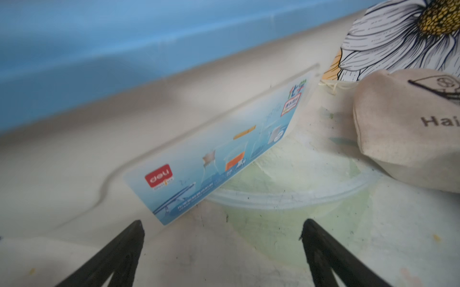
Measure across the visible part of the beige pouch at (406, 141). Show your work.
Actual span ≈ 15.5 cm
Edge pixels: (406, 69), (406, 182)
Span in pixels = 182 - 69 = 113 px
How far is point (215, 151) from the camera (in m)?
0.13
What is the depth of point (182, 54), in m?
0.05
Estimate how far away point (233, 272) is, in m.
0.14
